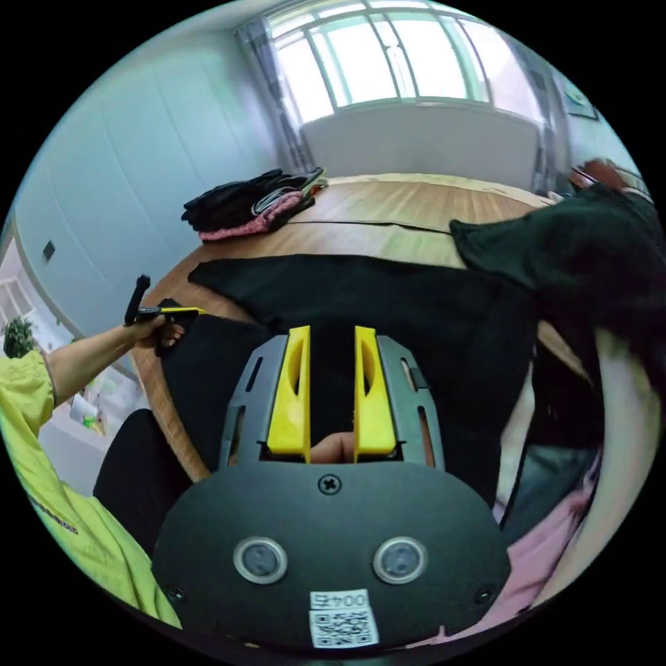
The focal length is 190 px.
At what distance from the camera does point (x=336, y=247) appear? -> 477 mm
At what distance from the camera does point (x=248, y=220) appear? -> 639 mm
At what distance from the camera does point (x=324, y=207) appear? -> 709 mm
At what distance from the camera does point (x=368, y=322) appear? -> 277 mm
